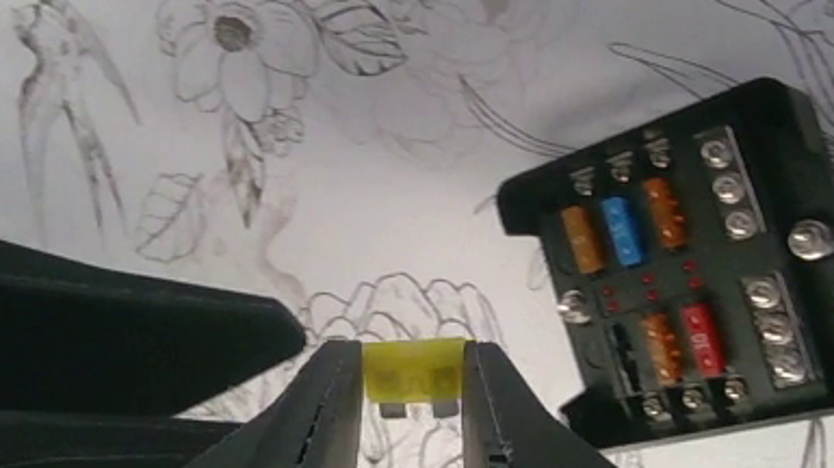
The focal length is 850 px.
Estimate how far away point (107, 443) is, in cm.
13.9
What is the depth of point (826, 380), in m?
0.216
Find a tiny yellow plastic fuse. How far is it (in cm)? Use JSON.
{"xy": [406, 373], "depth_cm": 14.6}
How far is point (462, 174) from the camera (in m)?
0.303
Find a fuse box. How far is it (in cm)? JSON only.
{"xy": [713, 289], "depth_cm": 22.9}
